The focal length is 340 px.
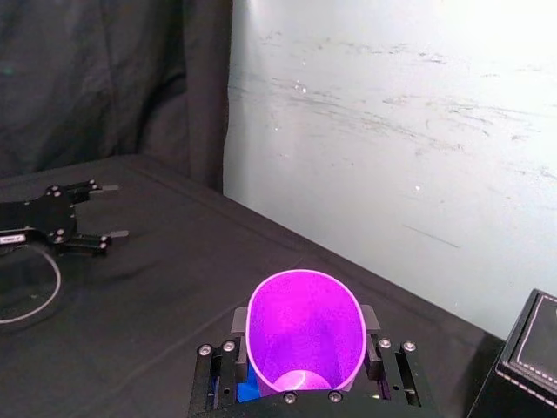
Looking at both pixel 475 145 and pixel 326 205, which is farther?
pixel 326 205

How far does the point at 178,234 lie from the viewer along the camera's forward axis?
55.7 cm

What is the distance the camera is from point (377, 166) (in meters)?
0.730

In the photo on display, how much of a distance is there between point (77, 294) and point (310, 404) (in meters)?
0.406

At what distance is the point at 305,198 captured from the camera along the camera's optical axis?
0.906 meters

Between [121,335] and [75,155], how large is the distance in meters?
0.559

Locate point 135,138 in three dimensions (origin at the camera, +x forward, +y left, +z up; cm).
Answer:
(84.2, 36.1, 18.9)

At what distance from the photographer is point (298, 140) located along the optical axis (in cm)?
86.5

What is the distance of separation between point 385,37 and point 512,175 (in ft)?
1.098

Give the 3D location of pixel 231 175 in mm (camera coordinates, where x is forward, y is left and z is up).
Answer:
(1103, 160, 125)

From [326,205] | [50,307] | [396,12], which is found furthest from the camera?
[326,205]

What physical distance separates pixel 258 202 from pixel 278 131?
0.242 meters

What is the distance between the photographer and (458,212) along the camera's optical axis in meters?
0.641

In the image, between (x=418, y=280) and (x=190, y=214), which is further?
(x=418, y=280)

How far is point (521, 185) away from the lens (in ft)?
1.828

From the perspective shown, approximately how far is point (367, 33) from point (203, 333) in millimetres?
612

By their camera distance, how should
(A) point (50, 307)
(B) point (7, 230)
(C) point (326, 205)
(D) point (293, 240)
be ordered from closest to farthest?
(B) point (7, 230) → (A) point (50, 307) → (D) point (293, 240) → (C) point (326, 205)

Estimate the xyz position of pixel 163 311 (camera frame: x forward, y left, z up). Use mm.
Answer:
(409, 142, -116)

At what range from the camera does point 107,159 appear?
0.818 m

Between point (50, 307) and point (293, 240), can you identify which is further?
point (293, 240)

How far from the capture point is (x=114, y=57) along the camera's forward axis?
28.40 inches

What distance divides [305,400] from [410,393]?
51mm

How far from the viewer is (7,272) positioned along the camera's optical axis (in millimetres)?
446
